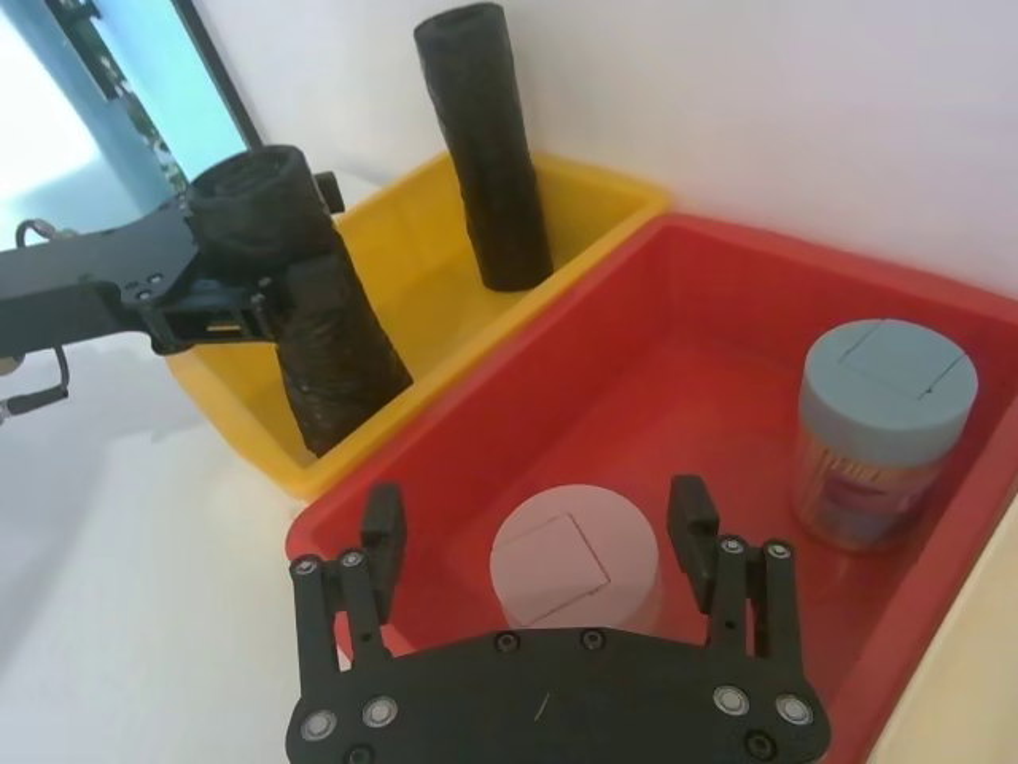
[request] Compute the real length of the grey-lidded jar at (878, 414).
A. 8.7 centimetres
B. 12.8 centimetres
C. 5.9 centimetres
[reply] A
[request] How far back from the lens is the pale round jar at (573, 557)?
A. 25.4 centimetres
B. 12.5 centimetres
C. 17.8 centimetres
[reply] C
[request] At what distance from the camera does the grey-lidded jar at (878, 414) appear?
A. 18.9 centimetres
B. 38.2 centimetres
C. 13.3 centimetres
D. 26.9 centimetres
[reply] A
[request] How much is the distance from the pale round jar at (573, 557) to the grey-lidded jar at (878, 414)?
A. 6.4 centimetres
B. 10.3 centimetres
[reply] B
